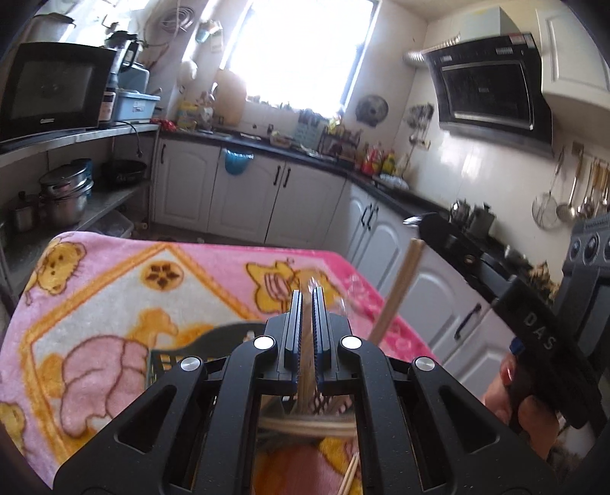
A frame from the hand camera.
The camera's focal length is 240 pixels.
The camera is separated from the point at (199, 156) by 1.25 meters.
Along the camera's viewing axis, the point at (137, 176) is 1.04 meters out.
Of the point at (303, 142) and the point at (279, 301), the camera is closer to the point at (279, 301).
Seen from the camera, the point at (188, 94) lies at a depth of 1.44 meters.
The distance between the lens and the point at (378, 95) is 1.71 meters.
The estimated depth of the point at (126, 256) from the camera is 0.39 meters.
